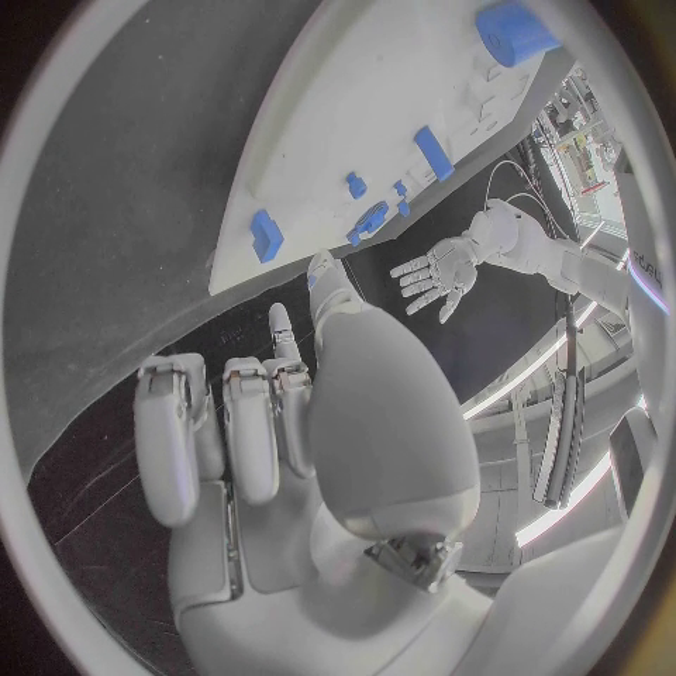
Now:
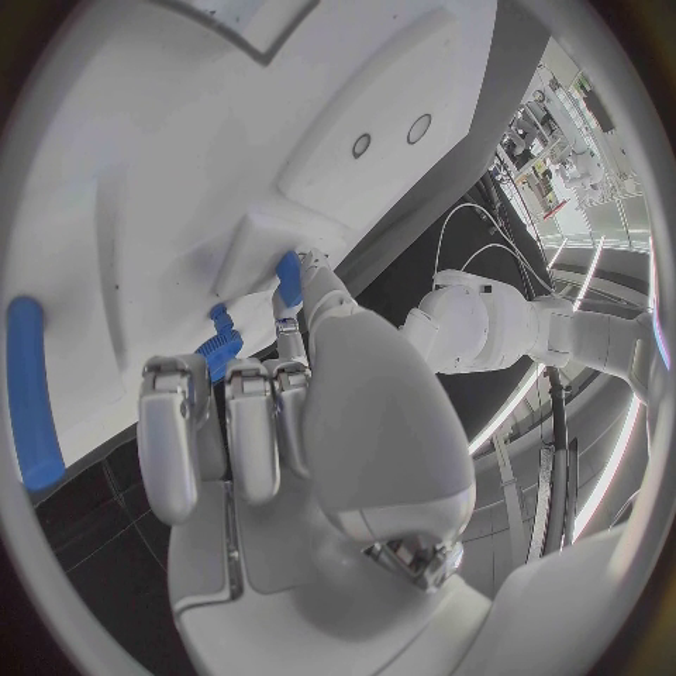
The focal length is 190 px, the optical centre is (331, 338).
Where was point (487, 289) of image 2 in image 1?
[519, 216]
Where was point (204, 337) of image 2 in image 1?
[381, 198]
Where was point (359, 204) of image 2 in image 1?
[460, 152]
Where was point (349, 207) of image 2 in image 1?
[457, 152]
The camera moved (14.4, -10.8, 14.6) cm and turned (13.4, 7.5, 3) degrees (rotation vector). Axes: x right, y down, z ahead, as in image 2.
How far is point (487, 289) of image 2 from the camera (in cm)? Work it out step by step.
Match in image 1: (519, 216)
Lens distortion: too large to triangulate
Depth by eye ≈ 21.5 cm
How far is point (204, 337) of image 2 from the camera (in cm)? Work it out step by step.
Match in image 1: (381, 198)
Lens distortion: too large to triangulate
Depth by eye ≈ 14.6 cm
